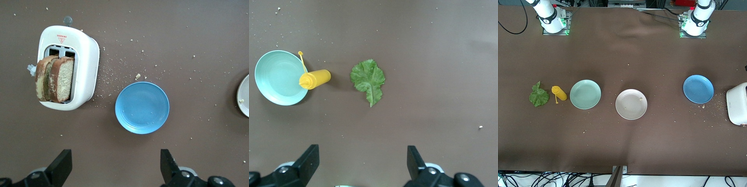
Operator: Check which of the green lettuce leaf @ [368, 79] and the yellow squeeze bottle @ [315, 79] is farther from the camera. Use a full sentence.
Robot: From the camera's viewpoint, the farther of the green lettuce leaf @ [368, 79] and the yellow squeeze bottle @ [315, 79] is the green lettuce leaf.
Operator: What depth would a depth sensor at the camera report for the mint-green plate @ [277, 78]? [cm] Use a full sentence.
Robot: The camera is separated from the mint-green plate @ [277, 78] by 55.5 cm.
Operator: Less than 100 cm between the lens and the surface at [377, 155]? Reply YES or NO.
Robot: YES
Operator: What's the distance to the surface at [458, 61] from the camera position? [cm] Use a full sentence.
Robot: The surface at [458, 61] lies at roughly 52.9 cm from the camera.
Operator: Looking at this photo, what's the depth of the surface at [265, 86]? [cm] Use a full sentence.
Robot: By my estimate, the surface at [265, 86] is 55.5 cm from the camera.
Operator: How far from the camera would you say the surface at [317, 32] is? [cm] Use a full sentence.
Robot: The surface at [317, 32] appears at a camera distance of 52.1 cm.
Operator: How far does the camera sit from the surface at [467, 142]? [cm] Use a full sentence.
Robot: The surface at [467, 142] has a depth from the camera of 59.5 cm.
